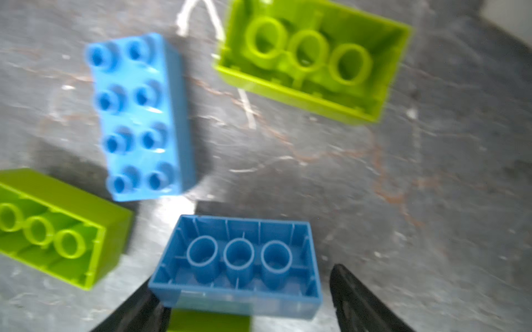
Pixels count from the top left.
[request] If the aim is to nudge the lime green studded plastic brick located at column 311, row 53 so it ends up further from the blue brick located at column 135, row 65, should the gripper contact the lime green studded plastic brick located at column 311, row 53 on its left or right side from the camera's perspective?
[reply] left
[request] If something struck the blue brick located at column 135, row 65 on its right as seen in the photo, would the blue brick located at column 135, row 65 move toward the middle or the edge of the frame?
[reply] the edge
